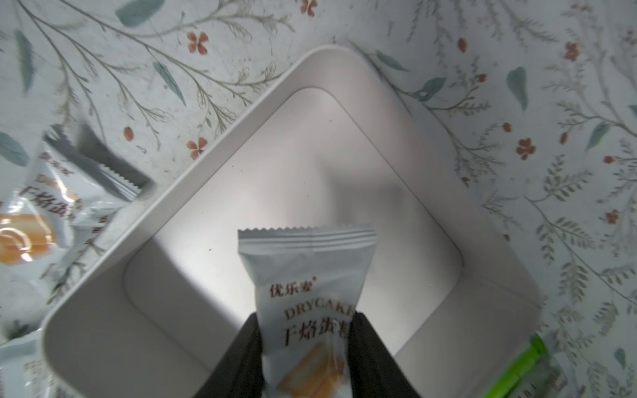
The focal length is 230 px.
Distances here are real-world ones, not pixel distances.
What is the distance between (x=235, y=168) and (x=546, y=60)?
0.850 ft

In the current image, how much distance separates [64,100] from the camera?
0.436 ft

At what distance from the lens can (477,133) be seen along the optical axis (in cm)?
18.6

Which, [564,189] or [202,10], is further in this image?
[564,189]

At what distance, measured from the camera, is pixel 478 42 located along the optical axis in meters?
0.18

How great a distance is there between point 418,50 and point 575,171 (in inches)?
6.70

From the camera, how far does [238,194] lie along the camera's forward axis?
0.502 ft

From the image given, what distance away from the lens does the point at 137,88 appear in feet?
0.46

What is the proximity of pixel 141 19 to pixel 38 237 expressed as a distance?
13.5 centimetres

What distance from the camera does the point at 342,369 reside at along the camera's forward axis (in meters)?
0.07

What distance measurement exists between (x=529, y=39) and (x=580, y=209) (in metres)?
0.14

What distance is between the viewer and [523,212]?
0.20 meters

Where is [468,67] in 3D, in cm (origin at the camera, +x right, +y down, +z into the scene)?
(11.5, -9.5, 18.0)

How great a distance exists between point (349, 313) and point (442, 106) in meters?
0.17

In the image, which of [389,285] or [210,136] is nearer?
[210,136]

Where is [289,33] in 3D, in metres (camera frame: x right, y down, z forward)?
(-0.020, -0.105, 0.154)

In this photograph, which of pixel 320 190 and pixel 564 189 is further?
pixel 564 189

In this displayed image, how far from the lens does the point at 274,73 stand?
0.15 meters

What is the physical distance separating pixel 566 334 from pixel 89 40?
0.42m

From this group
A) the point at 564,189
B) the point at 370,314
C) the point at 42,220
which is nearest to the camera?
the point at 42,220

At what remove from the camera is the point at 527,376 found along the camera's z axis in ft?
0.64

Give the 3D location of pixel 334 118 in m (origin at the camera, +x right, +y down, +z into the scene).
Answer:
(0.010, -0.053, 0.162)

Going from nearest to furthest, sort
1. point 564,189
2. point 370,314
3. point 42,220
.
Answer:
point 42,220, point 370,314, point 564,189
